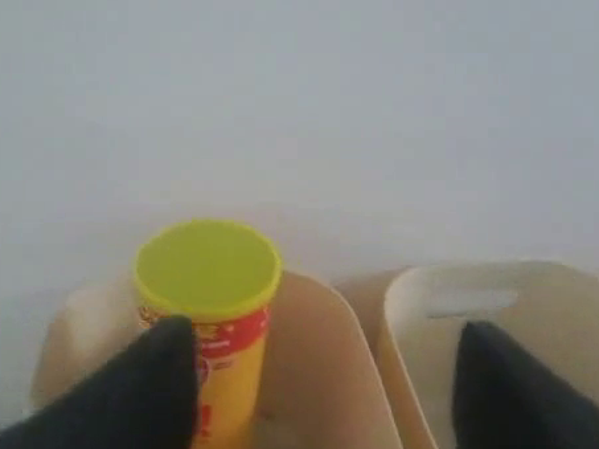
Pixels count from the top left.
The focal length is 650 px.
> depth of pixel (x=37, y=303)
No need to be exact.
It's about 44 centimetres away.
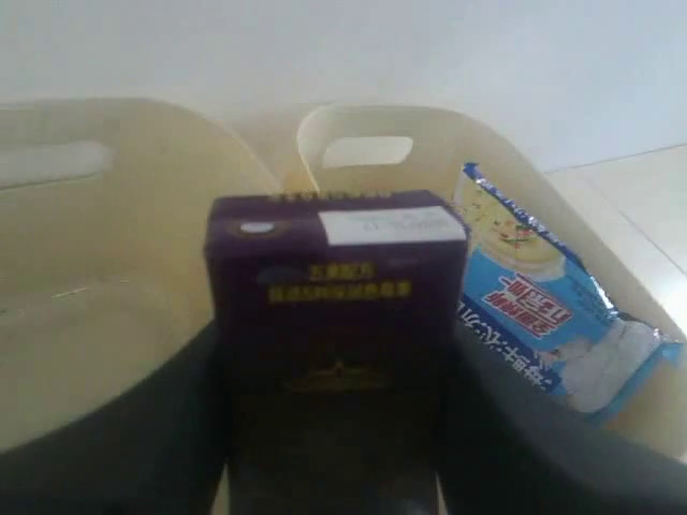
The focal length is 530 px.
> depth of pixel (x=352, y=356)
No need to be exact.
It's about 10 centimetres away.
